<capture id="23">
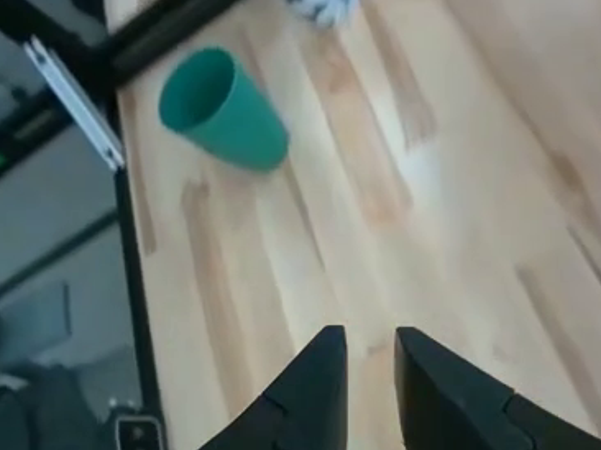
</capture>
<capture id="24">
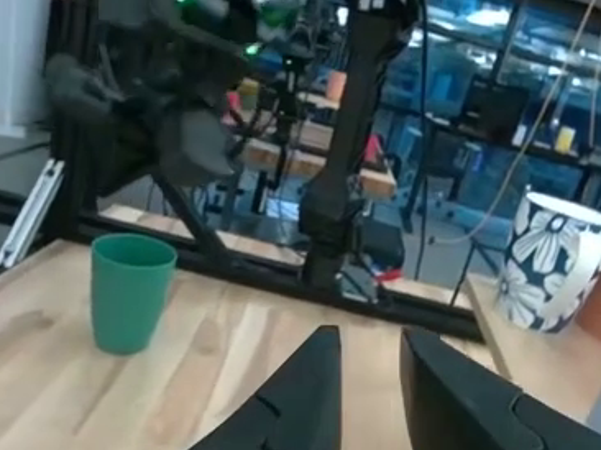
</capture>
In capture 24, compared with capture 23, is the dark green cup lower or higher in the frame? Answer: lower
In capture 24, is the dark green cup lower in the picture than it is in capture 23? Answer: yes
